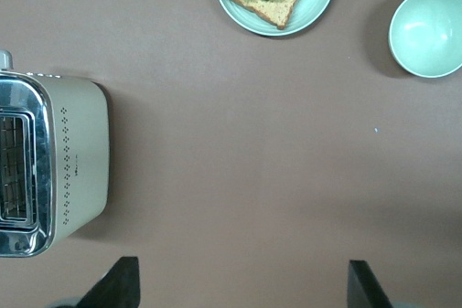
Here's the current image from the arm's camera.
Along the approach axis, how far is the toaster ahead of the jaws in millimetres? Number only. 295
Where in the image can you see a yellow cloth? no yellow cloth visible
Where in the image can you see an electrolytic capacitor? no electrolytic capacitor visible
